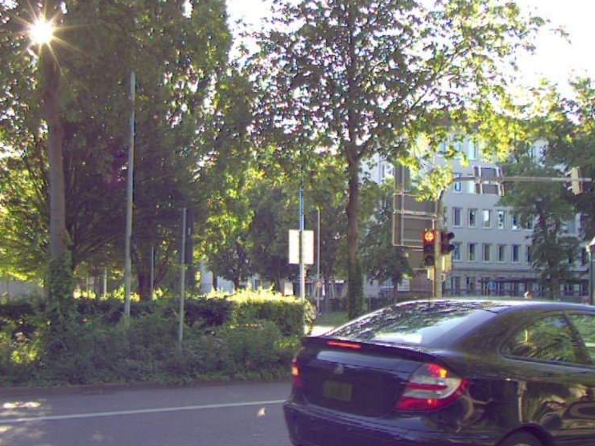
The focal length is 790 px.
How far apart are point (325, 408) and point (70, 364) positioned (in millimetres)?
8591

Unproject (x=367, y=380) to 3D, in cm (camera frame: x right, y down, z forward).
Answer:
(44, 98, 512)

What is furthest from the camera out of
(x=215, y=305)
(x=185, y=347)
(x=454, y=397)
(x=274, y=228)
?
(x=274, y=228)

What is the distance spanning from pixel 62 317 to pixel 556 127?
200 feet

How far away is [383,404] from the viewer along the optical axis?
505 cm

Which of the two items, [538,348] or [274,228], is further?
[274,228]

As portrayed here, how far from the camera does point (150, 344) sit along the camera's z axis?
14952mm

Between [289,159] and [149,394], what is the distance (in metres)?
8.13

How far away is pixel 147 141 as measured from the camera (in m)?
23.3

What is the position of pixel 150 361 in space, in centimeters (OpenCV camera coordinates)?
(-263, 238, 1378)

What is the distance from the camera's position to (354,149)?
17.9 m

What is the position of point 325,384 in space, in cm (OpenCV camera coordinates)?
(18, 105, 530)

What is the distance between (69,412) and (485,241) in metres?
74.6

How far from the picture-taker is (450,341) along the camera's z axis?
489 cm

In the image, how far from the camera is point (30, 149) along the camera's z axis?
19.6m

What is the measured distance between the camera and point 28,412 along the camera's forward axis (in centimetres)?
894

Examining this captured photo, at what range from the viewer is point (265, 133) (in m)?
17.5

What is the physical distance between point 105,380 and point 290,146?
717 cm

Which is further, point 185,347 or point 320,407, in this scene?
point 185,347

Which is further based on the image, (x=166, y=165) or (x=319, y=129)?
(x=166, y=165)

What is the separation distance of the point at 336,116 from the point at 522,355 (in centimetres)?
1001

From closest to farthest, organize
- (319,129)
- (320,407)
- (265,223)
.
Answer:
(320,407), (319,129), (265,223)

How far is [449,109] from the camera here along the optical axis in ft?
64.9
